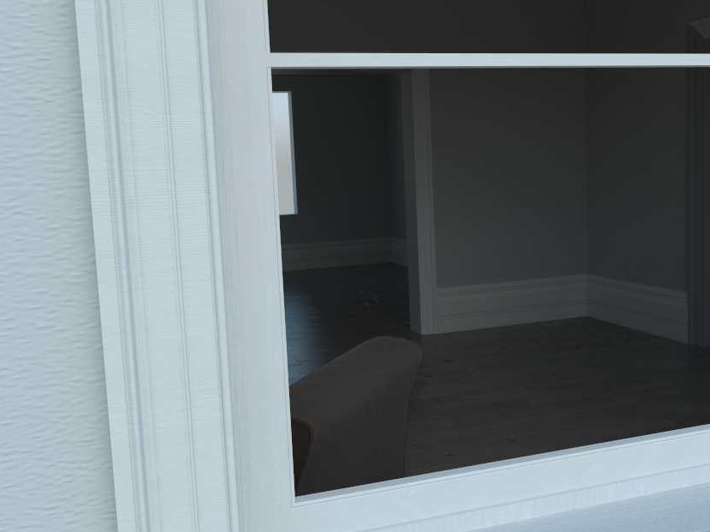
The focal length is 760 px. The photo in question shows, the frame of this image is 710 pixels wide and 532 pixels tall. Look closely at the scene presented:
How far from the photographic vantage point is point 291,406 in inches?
68.0

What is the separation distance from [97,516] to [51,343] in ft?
0.65

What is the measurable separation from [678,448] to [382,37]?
4912 millimetres

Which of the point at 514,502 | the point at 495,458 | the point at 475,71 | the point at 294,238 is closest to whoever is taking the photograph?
the point at 514,502

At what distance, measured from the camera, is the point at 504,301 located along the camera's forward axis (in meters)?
6.22

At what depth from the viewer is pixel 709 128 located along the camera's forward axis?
5.08 metres

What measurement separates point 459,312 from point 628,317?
51.2 inches

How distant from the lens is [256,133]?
3.21 feet

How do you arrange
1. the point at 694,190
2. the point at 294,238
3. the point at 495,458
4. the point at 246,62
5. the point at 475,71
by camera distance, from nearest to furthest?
the point at 246,62
the point at 495,458
the point at 694,190
the point at 475,71
the point at 294,238

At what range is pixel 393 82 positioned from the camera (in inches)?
407

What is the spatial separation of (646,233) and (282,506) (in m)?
5.26

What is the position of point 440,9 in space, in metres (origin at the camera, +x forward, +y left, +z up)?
(5.83, -0.66, 1.98)

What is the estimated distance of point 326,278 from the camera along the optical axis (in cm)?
952

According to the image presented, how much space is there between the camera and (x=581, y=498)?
1185mm

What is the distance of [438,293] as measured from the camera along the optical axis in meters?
6.05

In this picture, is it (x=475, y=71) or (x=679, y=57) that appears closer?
(x=679, y=57)

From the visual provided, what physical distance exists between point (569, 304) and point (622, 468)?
539 centimetres

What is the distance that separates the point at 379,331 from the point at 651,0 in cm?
322

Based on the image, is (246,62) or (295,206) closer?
(246,62)

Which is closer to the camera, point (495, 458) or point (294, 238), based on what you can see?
point (495, 458)

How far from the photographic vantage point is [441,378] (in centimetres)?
477

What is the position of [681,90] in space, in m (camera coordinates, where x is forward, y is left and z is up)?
(5.27, -2.26, 1.22)

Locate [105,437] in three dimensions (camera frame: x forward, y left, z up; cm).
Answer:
(82, 27, -18)
